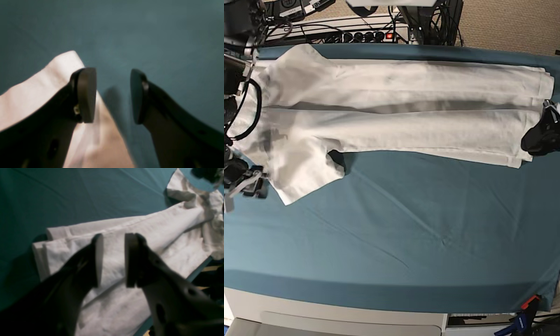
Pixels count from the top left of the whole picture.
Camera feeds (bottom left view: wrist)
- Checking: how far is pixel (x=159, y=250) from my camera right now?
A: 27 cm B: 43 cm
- A
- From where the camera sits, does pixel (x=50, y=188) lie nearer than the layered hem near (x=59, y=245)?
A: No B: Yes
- A
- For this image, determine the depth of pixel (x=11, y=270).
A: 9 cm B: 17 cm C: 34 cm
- B
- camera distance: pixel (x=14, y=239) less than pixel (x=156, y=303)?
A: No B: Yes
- A
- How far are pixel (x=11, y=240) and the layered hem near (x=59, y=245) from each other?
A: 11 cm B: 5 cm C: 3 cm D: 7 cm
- D
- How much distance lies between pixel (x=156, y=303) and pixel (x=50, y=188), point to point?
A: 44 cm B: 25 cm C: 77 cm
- B
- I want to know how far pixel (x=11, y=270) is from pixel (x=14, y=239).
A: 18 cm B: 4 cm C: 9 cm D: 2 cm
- B
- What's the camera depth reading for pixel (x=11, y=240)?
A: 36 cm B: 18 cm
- B
